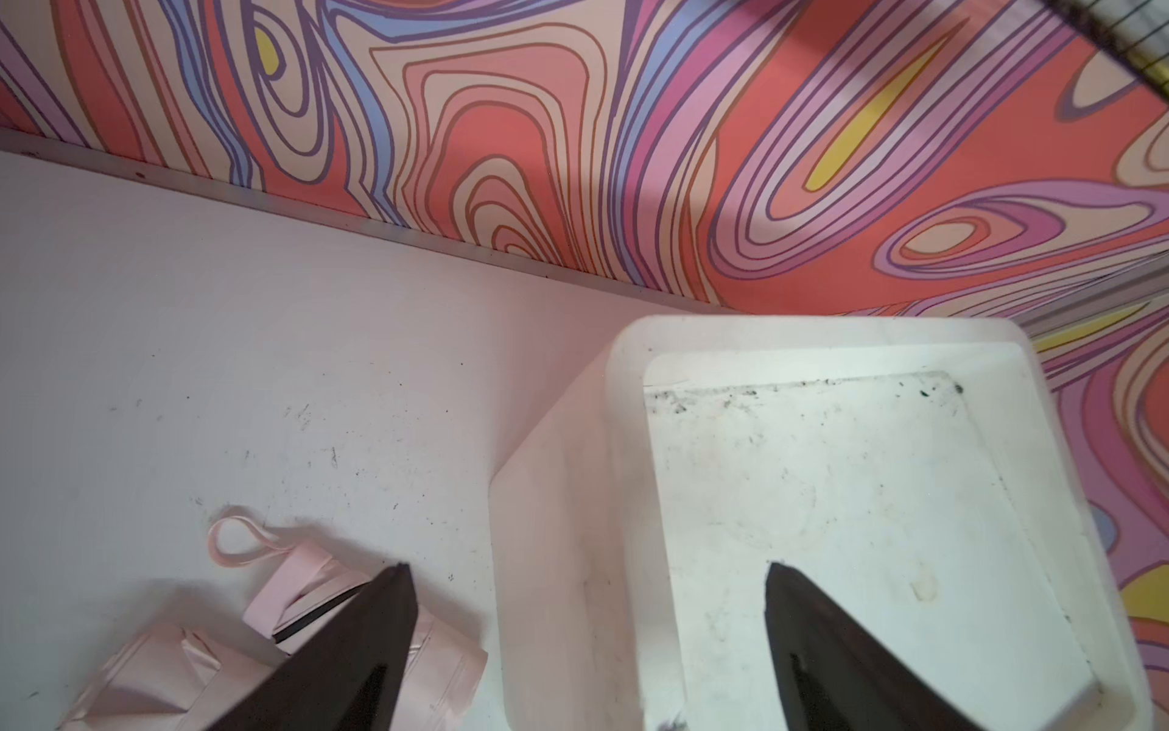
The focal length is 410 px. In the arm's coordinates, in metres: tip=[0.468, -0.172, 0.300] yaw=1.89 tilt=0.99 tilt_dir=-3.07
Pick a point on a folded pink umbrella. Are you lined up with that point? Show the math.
Folded pink umbrella: pixel (157, 664)
Where the gripper would land if lowered vertically: (464, 584)
Gap right in the image: about -0.171 m
Gap up in the image: about -0.038 m
Image right, in the arm's axes = (cos(yaw), sin(yaw)) = (cos(1.89), sin(1.89)) = (-0.314, 0.949)
Image up, in the arm's axes = (-sin(yaw), cos(yaw)) = (-0.949, -0.314)
Move = gap right * image right + gap up * image up = -0.171 * (-0.314, 0.949) + (-0.038) * (-0.949, -0.314) = (0.090, -0.150) m
Goal = tip + move = (0.468, -0.172) + (0.090, -0.150) = (0.558, -0.322) m
Length of the move = sqrt(0.090^2 + (-0.150)^2) = 0.175 m
Lined up (within 0.02 m)? 0.175 >= 0.02, so no
